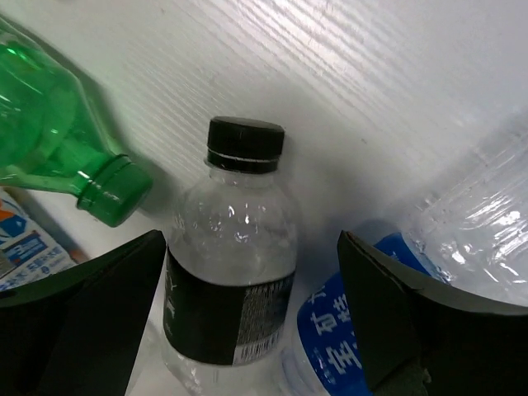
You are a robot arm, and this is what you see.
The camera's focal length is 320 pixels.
To push the green bottle at (54, 143) toward the black cap at (242, 144), should I put my hand on the left or right side of the green bottle at (54, 143), as seen from the camera? left
Starting at the black cap at (242, 144) in the picture, which horizontal direction leads away from the green bottle at (54, 143), left or right? right
